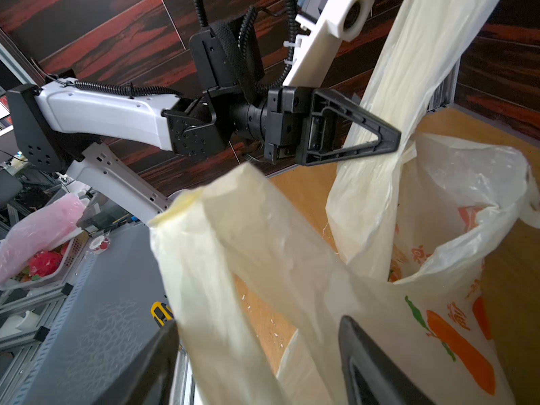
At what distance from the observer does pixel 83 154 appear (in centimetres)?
33.9

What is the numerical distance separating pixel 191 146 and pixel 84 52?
509 mm

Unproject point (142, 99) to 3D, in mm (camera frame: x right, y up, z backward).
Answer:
(-164, 123, -279)

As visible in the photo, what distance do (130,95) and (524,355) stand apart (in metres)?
0.580

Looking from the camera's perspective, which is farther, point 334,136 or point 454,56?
point 334,136

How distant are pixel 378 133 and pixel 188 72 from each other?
56.8 cm

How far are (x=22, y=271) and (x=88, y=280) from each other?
1.217 ft

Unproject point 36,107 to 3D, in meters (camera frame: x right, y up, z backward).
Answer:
(-0.310, 0.118, -0.280)

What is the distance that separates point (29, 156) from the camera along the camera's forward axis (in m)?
0.319

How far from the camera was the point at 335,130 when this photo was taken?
21.8cm

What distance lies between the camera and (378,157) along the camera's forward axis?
7.71 inches

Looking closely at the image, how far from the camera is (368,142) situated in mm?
196

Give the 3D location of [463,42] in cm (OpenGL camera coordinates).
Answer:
(10.8, 8.5, -13.3)

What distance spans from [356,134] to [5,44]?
77.9cm

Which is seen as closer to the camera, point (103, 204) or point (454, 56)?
point (454, 56)

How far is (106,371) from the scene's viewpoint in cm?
44.9

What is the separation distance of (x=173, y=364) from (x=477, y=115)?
835mm

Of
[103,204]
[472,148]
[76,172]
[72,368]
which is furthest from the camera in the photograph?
[103,204]

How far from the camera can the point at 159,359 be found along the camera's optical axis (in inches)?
2.78

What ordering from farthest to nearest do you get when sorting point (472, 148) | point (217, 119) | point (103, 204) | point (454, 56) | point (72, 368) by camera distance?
point (103, 204) > point (72, 368) > point (217, 119) > point (472, 148) > point (454, 56)

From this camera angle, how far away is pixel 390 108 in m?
0.180

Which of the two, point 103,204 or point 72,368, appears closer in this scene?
point 72,368

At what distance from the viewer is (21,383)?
49.2 cm
